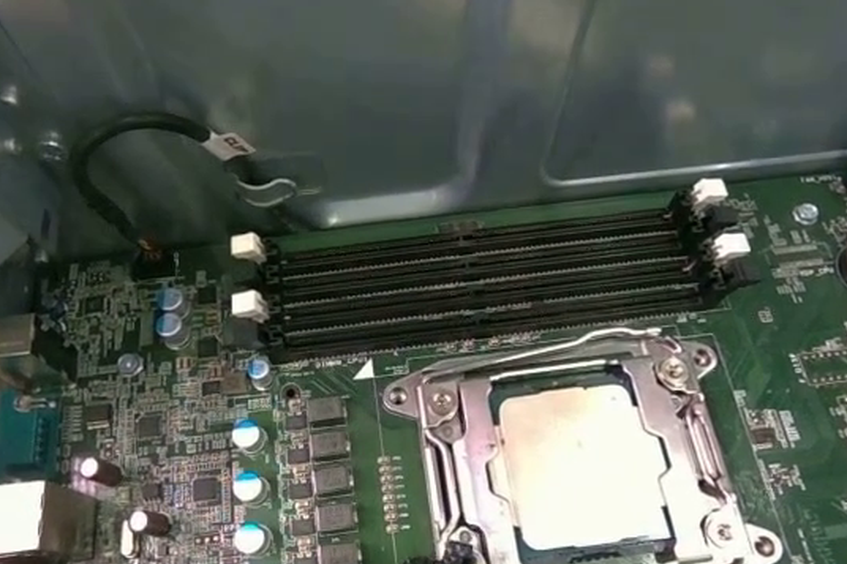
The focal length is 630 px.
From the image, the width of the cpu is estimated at 0.049 meters.
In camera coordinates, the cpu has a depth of 0.175 meters.
